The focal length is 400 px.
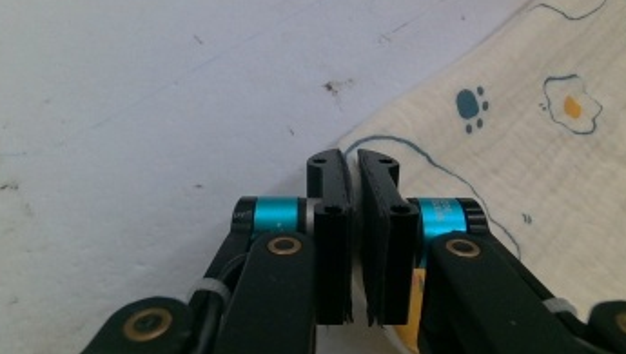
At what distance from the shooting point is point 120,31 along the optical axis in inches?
6.03

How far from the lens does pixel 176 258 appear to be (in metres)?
0.118

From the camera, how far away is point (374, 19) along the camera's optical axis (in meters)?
0.180

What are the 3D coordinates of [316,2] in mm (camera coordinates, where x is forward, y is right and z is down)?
(179, 2, -81)

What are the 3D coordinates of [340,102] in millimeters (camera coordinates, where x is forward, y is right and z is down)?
(154, 11, -29)

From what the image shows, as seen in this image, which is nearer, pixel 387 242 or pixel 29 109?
pixel 387 242

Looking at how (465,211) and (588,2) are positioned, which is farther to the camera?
(588,2)

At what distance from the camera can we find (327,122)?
14.9 centimetres

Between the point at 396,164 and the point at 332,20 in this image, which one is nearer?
the point at 396,164

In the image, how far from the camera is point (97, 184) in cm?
12.4

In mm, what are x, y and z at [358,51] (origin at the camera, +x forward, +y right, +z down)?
(169, 20, -54)

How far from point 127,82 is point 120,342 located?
11.4 cm

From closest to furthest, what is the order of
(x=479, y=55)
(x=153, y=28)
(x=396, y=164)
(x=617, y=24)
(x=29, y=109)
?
(x=396, y=164) < (x=29, y=109) < (x=153, y=28) < (x=479, y=55) < (x=617, y=24)

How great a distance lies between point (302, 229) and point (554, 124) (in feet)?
0.453

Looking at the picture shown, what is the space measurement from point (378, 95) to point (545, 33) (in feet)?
0.333

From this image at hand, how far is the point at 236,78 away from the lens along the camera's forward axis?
152mm

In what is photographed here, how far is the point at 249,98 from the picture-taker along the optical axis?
0.487 ft

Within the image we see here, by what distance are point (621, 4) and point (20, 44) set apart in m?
0.293

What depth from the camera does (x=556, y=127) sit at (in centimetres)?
16.6

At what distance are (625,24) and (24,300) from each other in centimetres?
28.9

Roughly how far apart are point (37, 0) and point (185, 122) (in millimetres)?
84

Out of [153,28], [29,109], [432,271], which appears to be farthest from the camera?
[153,28]

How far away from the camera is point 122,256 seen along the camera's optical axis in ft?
0.379
